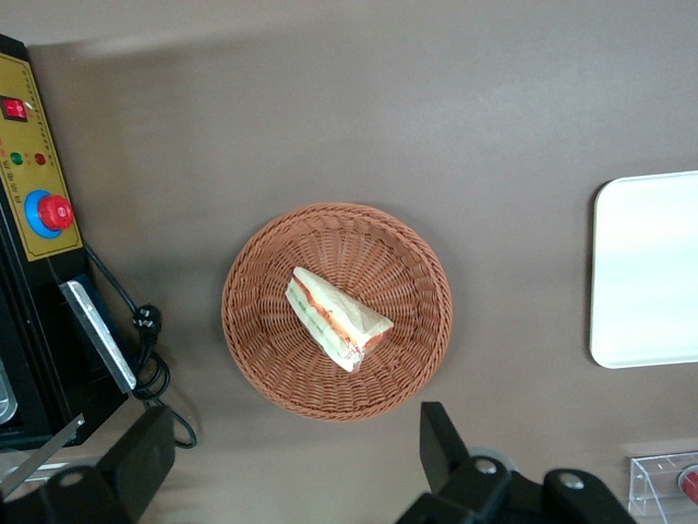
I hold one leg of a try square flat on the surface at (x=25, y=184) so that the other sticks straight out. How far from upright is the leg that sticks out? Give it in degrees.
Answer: 87
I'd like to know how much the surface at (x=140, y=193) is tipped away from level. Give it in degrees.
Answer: 0
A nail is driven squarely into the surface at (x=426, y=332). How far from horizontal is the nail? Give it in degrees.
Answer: 36
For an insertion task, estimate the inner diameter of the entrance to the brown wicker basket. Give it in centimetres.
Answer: 28
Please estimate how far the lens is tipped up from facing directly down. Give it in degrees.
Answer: 12
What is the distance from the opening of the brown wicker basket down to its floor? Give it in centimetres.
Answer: 4
